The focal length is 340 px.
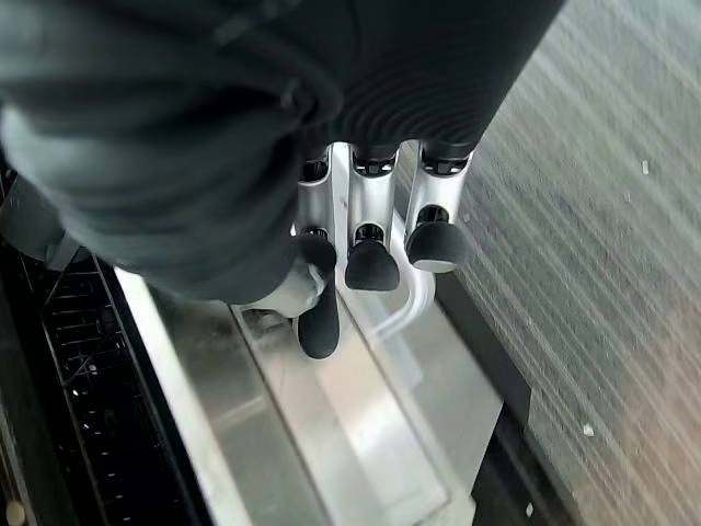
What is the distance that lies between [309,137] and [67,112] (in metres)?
0.047

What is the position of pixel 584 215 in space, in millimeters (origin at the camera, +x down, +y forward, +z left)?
(-97, 514, -370)

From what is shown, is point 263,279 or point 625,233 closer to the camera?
point 263,279

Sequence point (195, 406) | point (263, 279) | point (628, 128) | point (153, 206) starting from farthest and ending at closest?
point (628, 128)
point (195, 406)
point (263, 279)
point (153, 206)

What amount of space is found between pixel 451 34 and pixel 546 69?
619mm

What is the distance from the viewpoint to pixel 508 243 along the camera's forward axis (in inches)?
22.45

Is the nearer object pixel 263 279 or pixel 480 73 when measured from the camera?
pixel 480 73

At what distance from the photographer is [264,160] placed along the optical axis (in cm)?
6.2

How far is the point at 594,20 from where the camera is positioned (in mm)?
481

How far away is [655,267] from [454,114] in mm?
581

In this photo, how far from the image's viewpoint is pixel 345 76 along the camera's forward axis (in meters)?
0.061

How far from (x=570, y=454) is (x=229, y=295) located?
652 mm

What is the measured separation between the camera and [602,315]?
0.514 meters

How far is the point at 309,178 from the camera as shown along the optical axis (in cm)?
12.1

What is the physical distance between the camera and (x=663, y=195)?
46.5cm

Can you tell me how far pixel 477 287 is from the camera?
1.968 feet

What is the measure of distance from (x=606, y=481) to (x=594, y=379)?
0.159 m

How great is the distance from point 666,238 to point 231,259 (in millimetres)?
619

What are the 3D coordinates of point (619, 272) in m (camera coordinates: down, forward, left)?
(-0.012, 0.499, -0.410)

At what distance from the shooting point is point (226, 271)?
7.7 cm

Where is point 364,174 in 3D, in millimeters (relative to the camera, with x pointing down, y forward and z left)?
(-37, 121, -10)

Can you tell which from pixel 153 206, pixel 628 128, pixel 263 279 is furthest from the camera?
pixel 628 128

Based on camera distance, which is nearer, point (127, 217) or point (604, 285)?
point (127, 217)
